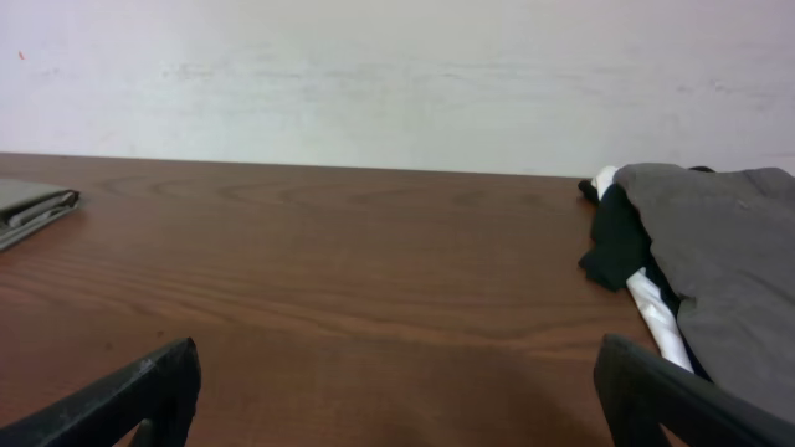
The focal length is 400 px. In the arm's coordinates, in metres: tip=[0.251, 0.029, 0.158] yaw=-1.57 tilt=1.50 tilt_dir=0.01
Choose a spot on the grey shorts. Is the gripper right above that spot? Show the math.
Grey shorts: pixel (733, 260)
Where the gripper would land: below the picture
Error right in the picture ≈ 0.278 m
Error up in the picture ≈ 0.215 m
Picture right, in the arm's axes = (cos(yaw), sin(yaw)) = (cos(-1.57), sin(-1.57)) = (0.001, -1.000)
Picture up, in the arm's axes = (-sin(yaw), cos(yaw)) = (1.000, 0.001)
Move = error right * picture right + error up * picture up = 0.278 * (0.001, -1.000) + 0.215 * (1.000, 0.001) = (0.215, -0.278) m
New position = tip + move = (0.251, 0.029) + (0.215, -0.278) = (0.466, -0.249) m
Distance to move = sqrt(0.215^2 + (-0.278)^2) = 0.351 m
Lined up (within 0.02 m)? 0.351 >= 0.02, so no
